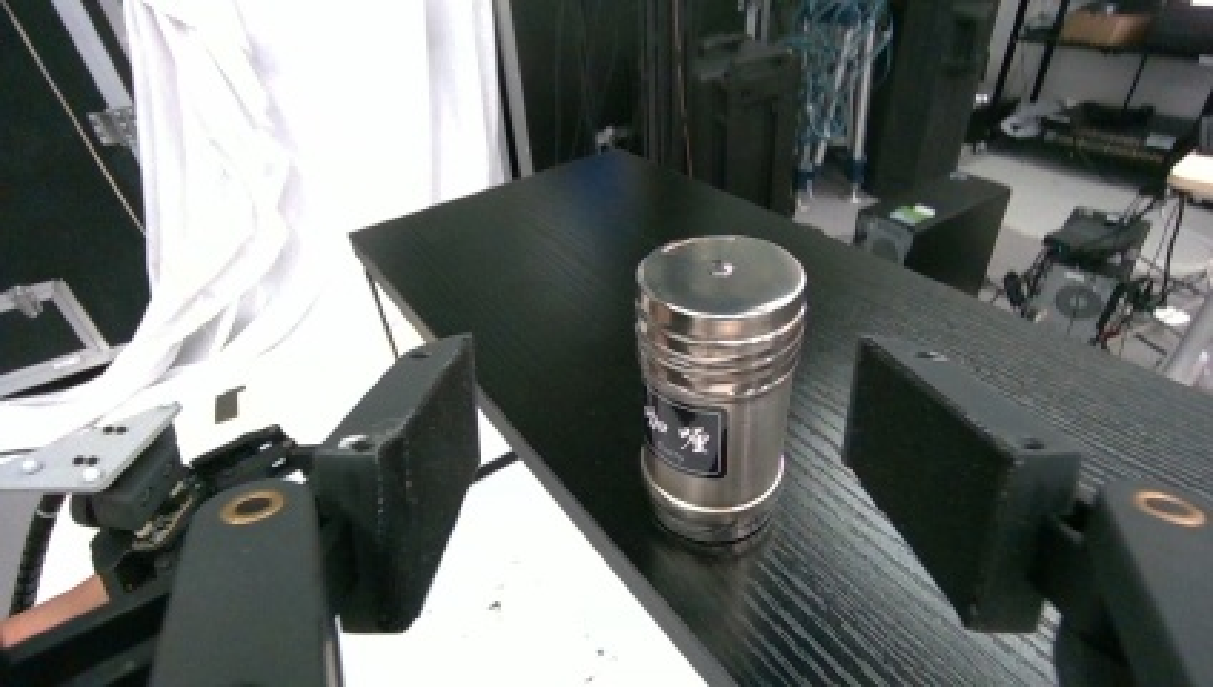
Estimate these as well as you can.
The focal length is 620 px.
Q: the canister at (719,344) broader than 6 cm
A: no
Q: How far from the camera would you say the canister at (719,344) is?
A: 0.139 m
